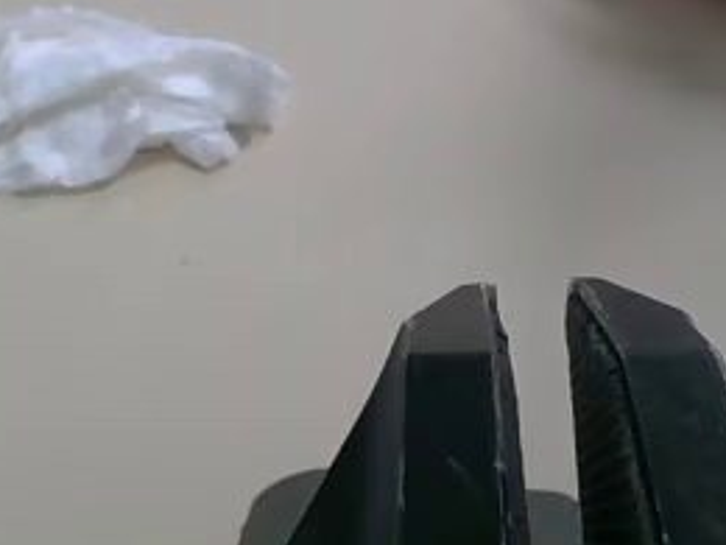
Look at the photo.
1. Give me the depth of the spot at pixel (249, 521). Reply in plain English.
The distance from the camera to the spot at pixel (249, 521) is 18.7 cm.
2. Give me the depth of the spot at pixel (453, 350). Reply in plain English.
The distance from the camera to the spot at pixel (453, 350) is 7.9 cm.
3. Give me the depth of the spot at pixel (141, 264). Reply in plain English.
The distance from the camera to the spot at pixel (141, 264) is 25.4 cm.
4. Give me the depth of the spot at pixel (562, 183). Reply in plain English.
The distance from the camera to the spot at pixel (562, 183) is 27.3 cm.
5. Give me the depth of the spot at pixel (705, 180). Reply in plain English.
The distance from the camera to the spot at pixel (705, 180) is 27.3 cm.
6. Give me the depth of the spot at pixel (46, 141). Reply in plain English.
The distance from the camera to the spot at pixel (46, 141) is 28.4 cm.
